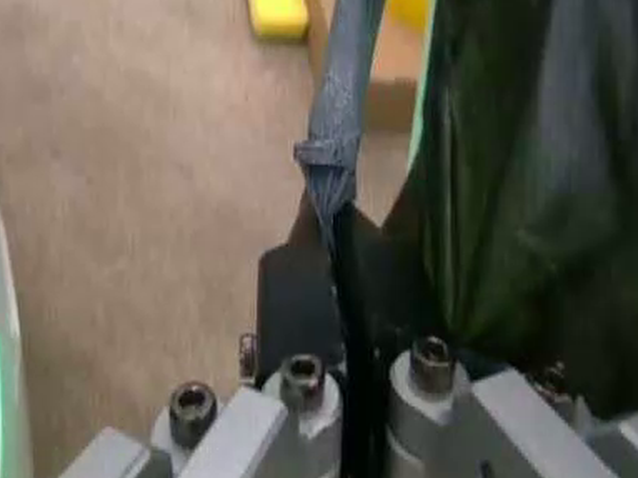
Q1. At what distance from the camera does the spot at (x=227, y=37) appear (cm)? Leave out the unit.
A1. 64.2

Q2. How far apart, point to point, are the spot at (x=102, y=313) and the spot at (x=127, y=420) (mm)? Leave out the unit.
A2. 74

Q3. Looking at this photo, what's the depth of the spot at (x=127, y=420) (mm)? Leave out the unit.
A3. 403

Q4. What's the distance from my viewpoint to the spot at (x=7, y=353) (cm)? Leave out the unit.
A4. 22.2

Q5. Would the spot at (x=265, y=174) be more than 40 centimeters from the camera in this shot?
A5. Yes

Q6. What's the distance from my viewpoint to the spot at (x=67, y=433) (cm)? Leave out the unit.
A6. 38.4

